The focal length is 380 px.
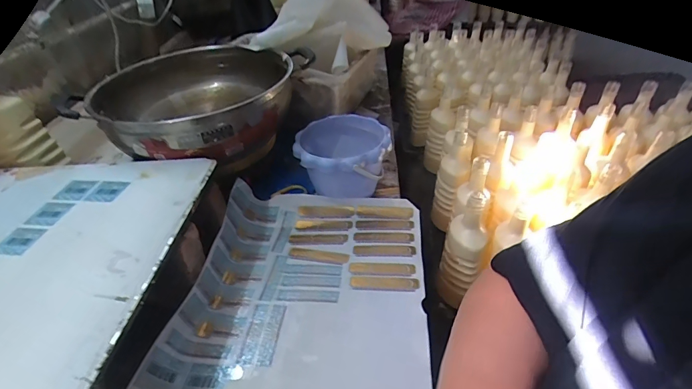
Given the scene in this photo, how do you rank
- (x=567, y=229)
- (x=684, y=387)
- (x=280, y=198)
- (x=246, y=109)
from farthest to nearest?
(x=280, y=198), (x=246, y=109), (x=567, y=229), (x=684, y=387)

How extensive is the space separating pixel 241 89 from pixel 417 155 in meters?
0.691

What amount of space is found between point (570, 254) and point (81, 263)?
47.5 cm

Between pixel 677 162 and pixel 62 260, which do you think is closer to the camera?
pixel 677 162

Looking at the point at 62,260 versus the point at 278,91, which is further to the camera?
the point at 278,91

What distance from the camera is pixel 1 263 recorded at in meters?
0.434

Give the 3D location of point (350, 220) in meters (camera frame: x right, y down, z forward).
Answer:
(0.007, 0.043, 0.626)

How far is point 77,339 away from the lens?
0.345 metres

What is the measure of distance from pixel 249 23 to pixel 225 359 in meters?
1.033

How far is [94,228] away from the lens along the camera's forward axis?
46.1cm

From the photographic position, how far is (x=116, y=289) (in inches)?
15.26

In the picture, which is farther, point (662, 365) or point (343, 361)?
point (343, 361)

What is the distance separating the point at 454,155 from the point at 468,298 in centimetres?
55.7

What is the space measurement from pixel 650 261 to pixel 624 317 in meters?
0.037

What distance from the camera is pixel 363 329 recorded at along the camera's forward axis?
1.550 ft

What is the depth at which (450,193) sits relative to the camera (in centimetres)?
88.7

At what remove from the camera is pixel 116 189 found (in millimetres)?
522

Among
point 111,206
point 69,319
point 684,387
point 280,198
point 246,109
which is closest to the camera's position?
point 684,387

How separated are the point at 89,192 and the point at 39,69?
0.696 metres

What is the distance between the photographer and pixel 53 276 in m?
0.411

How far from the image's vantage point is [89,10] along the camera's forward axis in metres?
1.057

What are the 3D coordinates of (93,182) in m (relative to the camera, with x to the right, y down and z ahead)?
(-0.357, -0.017, 0.542)

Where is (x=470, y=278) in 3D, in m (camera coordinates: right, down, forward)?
(0.227, 0.153, 0.699)
